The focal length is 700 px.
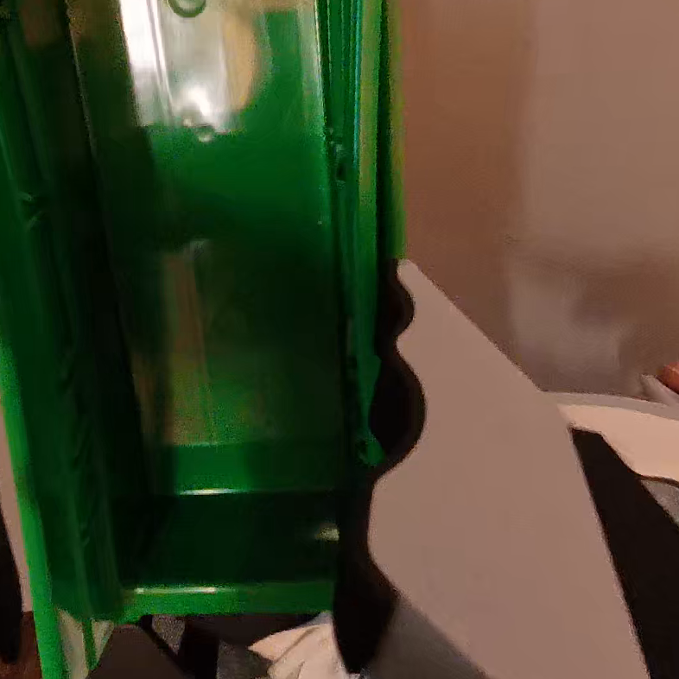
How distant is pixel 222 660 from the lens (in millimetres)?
748

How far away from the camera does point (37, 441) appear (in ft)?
0.507

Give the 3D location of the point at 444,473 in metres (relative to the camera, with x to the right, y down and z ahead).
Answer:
(0.011, 0.016, 0.088)

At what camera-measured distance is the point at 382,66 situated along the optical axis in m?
0.139

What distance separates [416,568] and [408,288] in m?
0.058

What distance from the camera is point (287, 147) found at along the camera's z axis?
200mm

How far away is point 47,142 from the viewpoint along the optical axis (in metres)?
0.168

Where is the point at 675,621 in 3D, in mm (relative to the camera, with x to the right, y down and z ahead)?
(30, 27, 77)

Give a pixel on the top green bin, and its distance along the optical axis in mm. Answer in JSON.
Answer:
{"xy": [187, 75], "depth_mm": 192}

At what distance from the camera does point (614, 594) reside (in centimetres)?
7.8

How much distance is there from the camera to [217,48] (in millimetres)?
190

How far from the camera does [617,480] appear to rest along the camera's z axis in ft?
0.304
